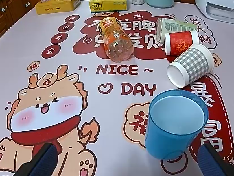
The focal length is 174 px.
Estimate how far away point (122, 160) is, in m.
0.254
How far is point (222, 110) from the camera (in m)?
0.308
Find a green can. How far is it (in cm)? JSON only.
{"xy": [172, 26], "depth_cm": 40.0}
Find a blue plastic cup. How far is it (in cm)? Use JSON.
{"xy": [173, 125], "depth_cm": 18.4}
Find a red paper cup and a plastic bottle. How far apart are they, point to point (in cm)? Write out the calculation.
Red paper cup: at (180, 42), depth ≈ 36.6 cm
Plastic bottle: at (114, 42), depth ≈ 35.4 cm
Difference across the image ≈ 14.8 cm
Depth difference = 36.6 - 35.4 = 1.2 cm
Distance = √(difference across the image² + depth difference²) = √(14.8² + 1.2²) = 14.8 cm
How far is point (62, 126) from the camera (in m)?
0.292
